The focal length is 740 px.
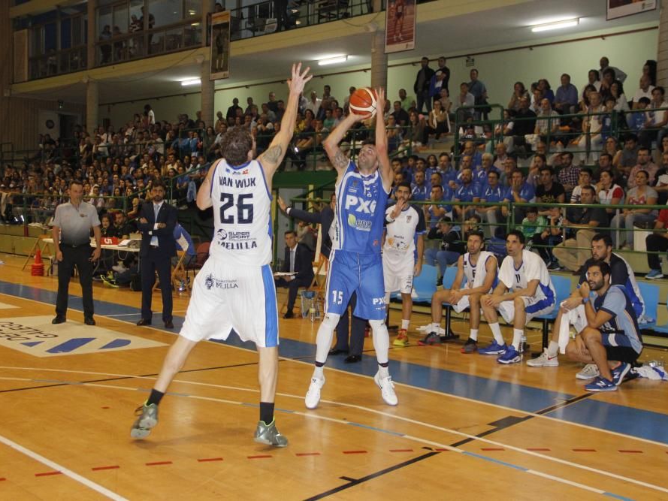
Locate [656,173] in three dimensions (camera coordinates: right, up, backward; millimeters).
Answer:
(5003, 1201, -11554)

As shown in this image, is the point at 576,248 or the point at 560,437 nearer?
the point at 560,437

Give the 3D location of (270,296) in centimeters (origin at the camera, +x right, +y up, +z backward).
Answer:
(-43, -31, -504)

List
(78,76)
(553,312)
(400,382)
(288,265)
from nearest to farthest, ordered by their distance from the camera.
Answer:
1. (400,382)
2. (553,312)
3. (288,265)
4. (78,76)

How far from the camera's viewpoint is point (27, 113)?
32.6 meters

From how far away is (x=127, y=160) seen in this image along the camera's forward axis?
2382cm

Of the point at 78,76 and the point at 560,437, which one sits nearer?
the point at 560,437

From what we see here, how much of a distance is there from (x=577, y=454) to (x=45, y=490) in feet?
11.3

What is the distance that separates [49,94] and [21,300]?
21856 millimetres

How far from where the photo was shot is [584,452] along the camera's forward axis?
5.19 meters

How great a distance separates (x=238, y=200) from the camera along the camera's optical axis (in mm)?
5021

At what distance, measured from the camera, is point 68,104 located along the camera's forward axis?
33965mm

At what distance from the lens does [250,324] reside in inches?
198

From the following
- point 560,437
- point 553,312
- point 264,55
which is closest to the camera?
point 560,437

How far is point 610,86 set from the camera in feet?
44.9

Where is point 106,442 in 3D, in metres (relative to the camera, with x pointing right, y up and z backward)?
(-1.54, -1.30, -4.99)

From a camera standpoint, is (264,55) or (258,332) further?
(264,55)

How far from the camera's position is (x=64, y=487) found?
416cm

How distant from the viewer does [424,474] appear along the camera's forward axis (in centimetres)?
460

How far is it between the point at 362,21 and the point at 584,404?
13811 mm

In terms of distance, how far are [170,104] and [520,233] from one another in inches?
946

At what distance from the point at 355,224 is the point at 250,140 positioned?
68.1 inches

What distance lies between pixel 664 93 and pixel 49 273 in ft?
42.9
